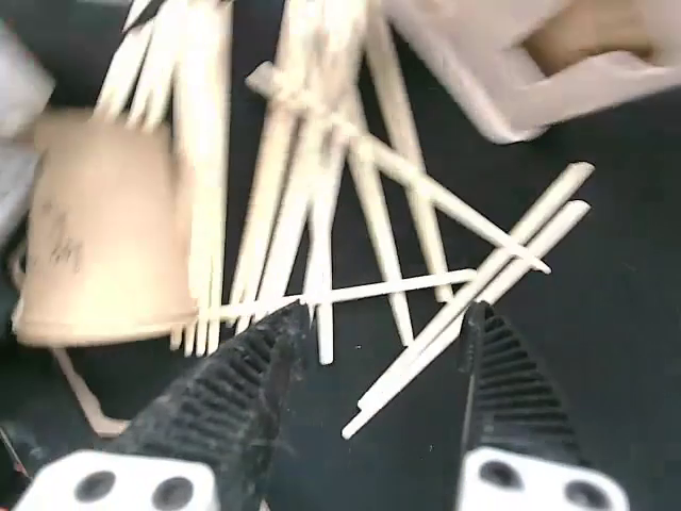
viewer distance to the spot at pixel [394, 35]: 27 centimeters.
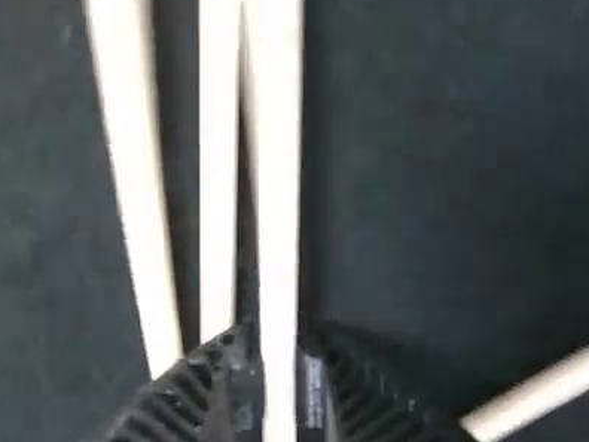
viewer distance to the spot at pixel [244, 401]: 12 centimeters.
